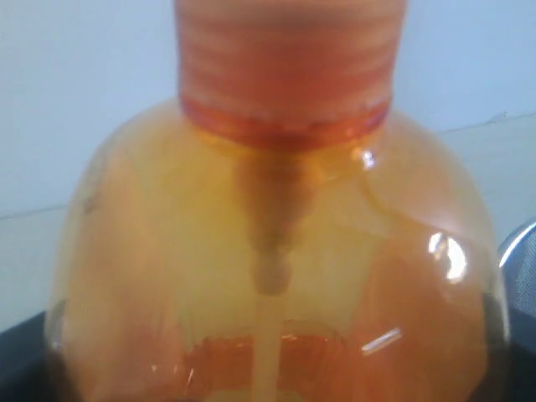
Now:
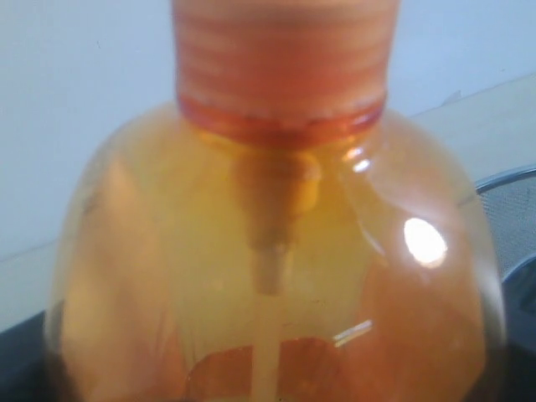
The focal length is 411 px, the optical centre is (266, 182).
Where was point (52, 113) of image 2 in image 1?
[124, 72]
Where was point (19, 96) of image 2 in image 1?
[96, 50]
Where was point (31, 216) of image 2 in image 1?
[77, 173]
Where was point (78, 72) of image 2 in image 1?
[160, 35]
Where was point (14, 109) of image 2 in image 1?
[87, 62]
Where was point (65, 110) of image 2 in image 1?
[138, 72]
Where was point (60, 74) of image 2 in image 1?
[142, 34]
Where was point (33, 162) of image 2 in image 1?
[93, 119]
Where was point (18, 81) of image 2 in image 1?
[99, 34]
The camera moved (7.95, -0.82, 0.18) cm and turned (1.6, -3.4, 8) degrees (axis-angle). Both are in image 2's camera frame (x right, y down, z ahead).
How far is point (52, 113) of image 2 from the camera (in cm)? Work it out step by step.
Same point in image 1: (124, 72)
Lens distortion: small
Without the rotation = (124, 72) rotated by (-1.6, 3.4, -8) degrees = (139, 105)
Parallax in x = 139 - 52 = 87 px
Pixels from centre = 139 - 266 = -127 px
Depth = (focal length * move right - pixels from centre * move ahead) / parallax = (411 * 7.95 - (-127) * 0.18) / 87 = (3267.45 - (-22.86)) / 87 = 3290.31 / 87 = 37.8 cm
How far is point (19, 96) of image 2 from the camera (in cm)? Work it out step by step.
Same point in image 1: (96, 50)
Lens distortion: small
Without the rotation = (96, 50) rotated by (-1.6, 3.4, -8) degrees = (110, 88)
Parallax in x = 110 - 19 = 91 px
Pixels from centre = 110 - 266 = -156 px
Depth = (focal length * move right - pixels from centre * move ahead) / parallax = (411 * 7.95 - (-156) * 0.18) / 91 = (3267.45 - (-28.08)) / 91 = 3295.53 / 91 = 36.2 cm
